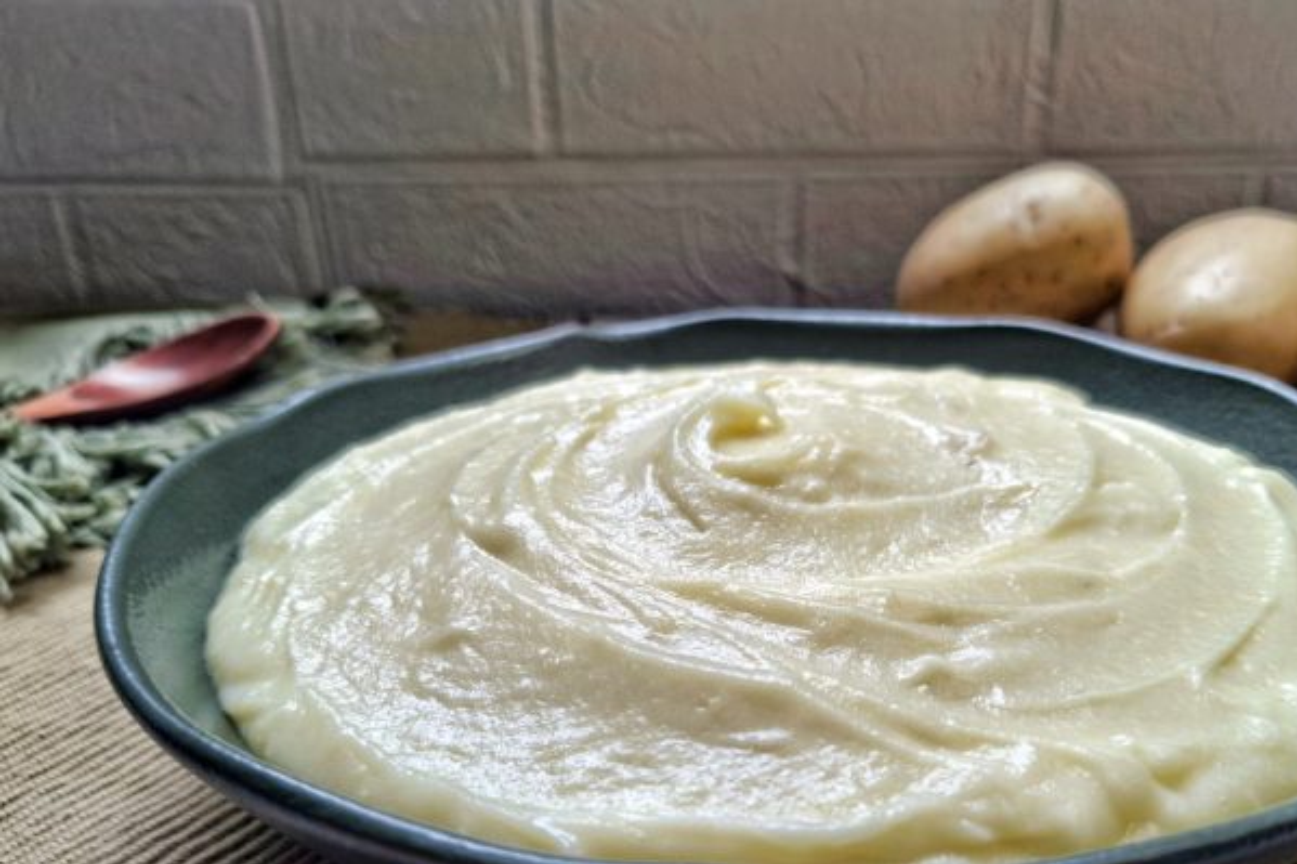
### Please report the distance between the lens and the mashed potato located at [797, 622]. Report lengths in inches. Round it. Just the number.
13

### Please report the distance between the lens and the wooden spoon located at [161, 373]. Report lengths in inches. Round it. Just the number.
21

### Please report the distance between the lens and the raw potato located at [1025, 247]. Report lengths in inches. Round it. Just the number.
22

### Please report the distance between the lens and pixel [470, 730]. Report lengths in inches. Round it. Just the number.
13

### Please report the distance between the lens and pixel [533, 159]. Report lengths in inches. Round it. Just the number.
24

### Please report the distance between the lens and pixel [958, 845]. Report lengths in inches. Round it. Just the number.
12

